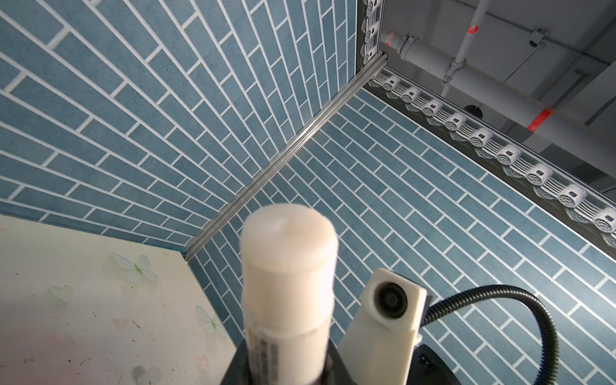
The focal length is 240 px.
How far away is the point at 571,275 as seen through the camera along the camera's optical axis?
0.63m

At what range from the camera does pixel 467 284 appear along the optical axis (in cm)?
65.4

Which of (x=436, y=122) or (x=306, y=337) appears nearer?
(x=306, y=337)

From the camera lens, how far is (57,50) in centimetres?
31.7

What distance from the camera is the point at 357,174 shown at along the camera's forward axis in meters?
0.80

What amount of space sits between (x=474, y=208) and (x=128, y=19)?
856mm

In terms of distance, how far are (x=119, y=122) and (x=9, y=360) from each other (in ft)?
1.17

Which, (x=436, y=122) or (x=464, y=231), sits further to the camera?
(x=436, y=122)

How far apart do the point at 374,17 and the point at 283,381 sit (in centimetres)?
91.0

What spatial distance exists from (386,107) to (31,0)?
834 millimetres

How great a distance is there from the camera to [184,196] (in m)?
0.65

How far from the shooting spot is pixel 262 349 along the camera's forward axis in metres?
0.06

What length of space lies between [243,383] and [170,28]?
505mm

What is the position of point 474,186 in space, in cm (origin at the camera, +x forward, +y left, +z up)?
(72.9, -45.7, 1.1)

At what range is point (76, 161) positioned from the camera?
40.8cm

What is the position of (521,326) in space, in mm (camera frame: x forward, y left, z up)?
(613, -503, -298)

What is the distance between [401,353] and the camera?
0.16 m

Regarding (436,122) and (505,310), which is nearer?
(505,310)

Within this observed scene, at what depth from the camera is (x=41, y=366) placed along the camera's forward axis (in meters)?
0.26

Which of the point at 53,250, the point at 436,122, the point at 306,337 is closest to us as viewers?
the point at 306,337

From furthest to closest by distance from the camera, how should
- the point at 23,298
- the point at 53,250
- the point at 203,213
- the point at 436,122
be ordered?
the point at 436,122 > the point at 203,213 > the point at 53,250 > the point at 23,298

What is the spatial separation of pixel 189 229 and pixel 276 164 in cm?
35.2

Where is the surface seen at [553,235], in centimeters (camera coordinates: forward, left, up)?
(66.3, -60.3, -10.2)
